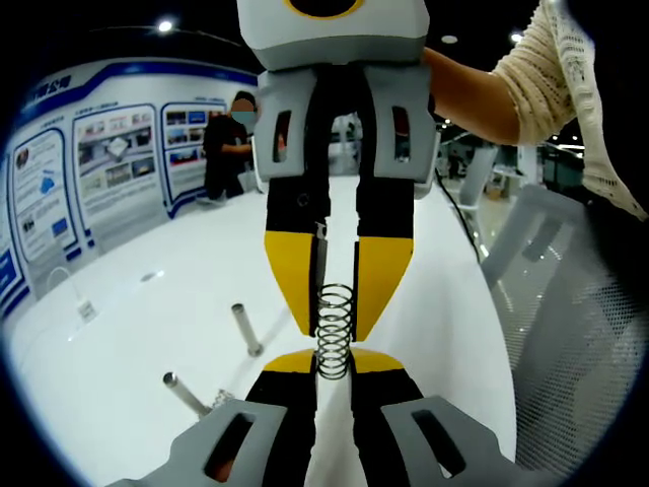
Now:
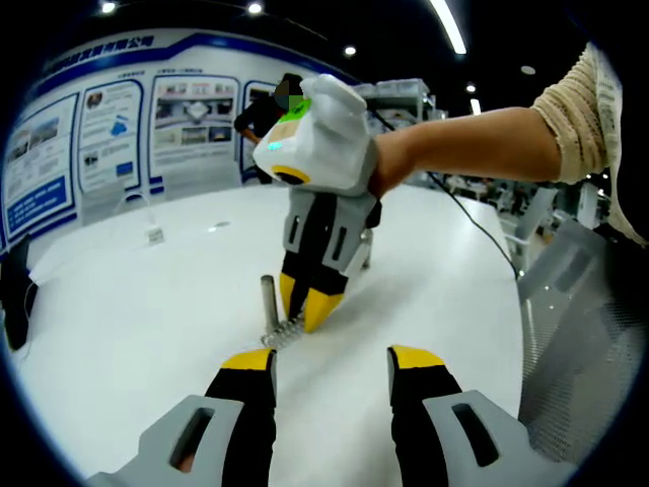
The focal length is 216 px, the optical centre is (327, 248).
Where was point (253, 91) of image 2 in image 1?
[169, 114]
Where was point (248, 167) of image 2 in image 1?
[178, 195]
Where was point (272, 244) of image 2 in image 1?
[193, 294]
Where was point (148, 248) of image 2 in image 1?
[83, 326]
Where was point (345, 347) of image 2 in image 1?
hidden
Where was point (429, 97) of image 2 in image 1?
hidden
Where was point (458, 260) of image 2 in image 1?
hidden
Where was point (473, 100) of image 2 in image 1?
hidden
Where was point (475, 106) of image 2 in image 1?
hidden
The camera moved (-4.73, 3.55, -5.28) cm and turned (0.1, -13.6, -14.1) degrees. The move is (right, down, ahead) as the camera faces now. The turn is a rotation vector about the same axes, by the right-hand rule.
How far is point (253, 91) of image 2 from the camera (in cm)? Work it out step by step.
Same point in image 1: (169, 114)
Lens distortion: too large to triangulate
Depth ≈ 174.9 cm
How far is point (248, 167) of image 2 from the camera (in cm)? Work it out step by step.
Same point in image 1: (178, 195)
Lens distortion: too large to triangulate
Depth ≈ 209.2 cm
